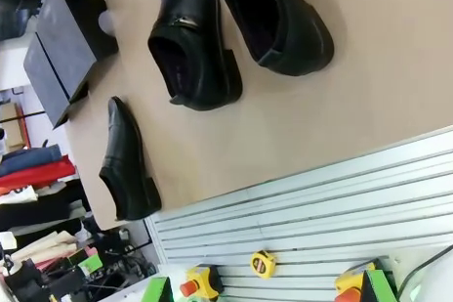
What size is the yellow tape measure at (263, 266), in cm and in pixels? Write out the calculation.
True size: about 6.3 cm
Edges: (263, 250), (263, 278)
Size in pixels = 278 - 250 = 28 px
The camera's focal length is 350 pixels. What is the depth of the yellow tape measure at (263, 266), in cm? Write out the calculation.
Depth = focal length * true size / size in pixels = 350 * 6.3 / 28 = 78.8 cm
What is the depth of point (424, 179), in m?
0.494
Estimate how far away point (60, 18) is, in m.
0.667
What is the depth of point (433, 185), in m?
0.486
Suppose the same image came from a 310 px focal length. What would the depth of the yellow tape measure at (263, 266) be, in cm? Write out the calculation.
Depth = focal length * true size / size in pixels = 310 * 6.3 / 28 = 69.8 cm
